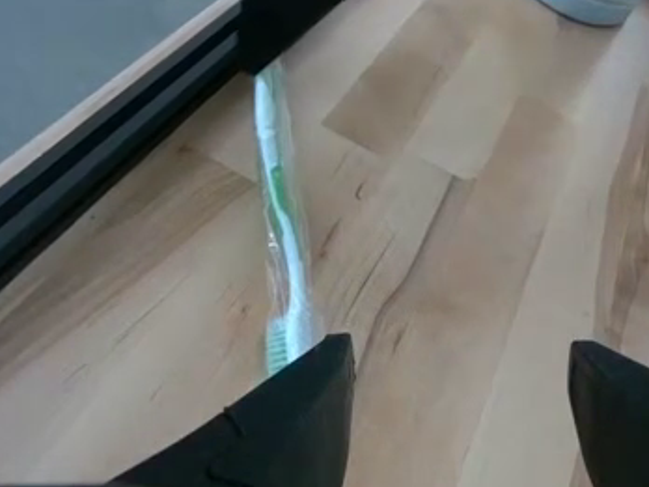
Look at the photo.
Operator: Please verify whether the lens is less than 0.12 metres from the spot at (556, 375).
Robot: no
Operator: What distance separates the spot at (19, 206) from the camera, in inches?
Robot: 9.7 inches
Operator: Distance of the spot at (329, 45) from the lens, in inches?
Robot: 14.2 inches
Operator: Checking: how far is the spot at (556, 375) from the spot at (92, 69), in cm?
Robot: 147.0 centimetres
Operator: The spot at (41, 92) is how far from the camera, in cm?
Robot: 143.3 centimetres
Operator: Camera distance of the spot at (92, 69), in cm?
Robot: 149.9 centimetres
